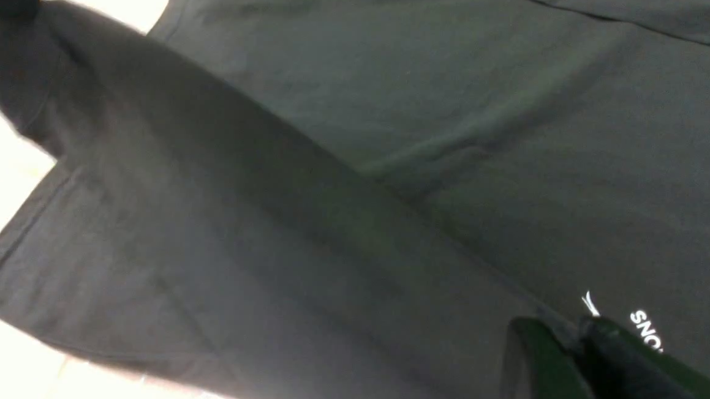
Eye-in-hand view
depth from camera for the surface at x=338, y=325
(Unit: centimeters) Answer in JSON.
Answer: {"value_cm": 34.7}
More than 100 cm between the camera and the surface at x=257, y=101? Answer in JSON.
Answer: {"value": false}
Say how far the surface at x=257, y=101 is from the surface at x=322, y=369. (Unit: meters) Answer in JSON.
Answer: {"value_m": 0.226}
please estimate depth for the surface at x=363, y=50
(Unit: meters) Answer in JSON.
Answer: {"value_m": 0.447}
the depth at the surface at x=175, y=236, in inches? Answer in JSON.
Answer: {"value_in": 15.8}
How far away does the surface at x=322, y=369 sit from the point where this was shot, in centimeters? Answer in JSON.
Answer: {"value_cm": 33.9}
